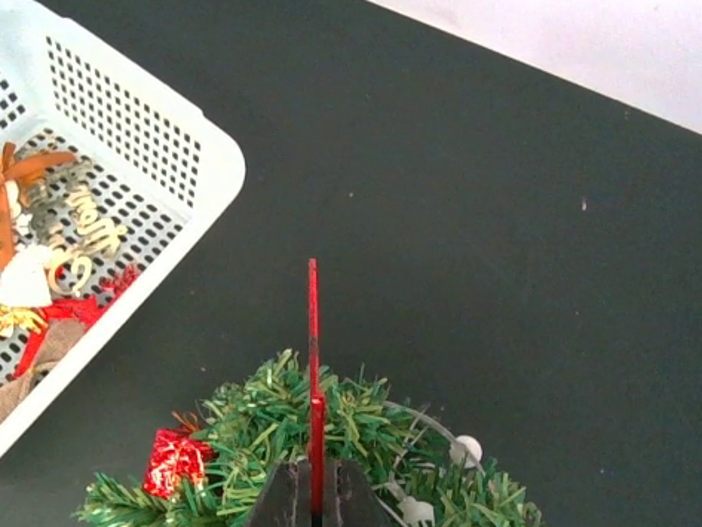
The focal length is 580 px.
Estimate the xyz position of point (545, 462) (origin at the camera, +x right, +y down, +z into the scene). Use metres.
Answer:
(0.157, 0.162, 0.478)

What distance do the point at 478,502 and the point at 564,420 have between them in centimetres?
31.3

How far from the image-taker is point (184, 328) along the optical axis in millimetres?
471

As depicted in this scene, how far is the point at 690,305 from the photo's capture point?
0.559m

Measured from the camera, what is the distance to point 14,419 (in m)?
0.325

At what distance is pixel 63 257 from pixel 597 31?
21.12 inches

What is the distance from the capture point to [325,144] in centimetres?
56.3

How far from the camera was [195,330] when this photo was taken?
47.2 centimetres

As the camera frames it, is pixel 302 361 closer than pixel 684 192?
Yes

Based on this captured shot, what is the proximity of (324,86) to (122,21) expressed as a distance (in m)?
0.218

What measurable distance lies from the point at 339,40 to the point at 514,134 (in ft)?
0.669

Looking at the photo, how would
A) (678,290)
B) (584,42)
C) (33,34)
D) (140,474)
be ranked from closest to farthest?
(140,474)
(33,34)
(678,290)
(584,42)

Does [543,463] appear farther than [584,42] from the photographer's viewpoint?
No

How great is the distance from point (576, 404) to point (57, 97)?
524 millimetres

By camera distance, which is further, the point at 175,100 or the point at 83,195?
the point at 83,195

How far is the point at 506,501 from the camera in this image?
214mm

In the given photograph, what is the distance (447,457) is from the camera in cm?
26.8

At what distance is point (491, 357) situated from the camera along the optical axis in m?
0.507

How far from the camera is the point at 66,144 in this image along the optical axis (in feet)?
1.674

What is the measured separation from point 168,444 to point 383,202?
0.327 m

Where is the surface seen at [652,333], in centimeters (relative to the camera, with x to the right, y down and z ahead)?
(26.9, 6.3, 54.1)

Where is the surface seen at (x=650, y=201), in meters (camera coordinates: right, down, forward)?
(0.293, -0.061, 0.599)

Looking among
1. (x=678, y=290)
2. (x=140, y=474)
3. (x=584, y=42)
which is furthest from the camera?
(x=584, y=42)
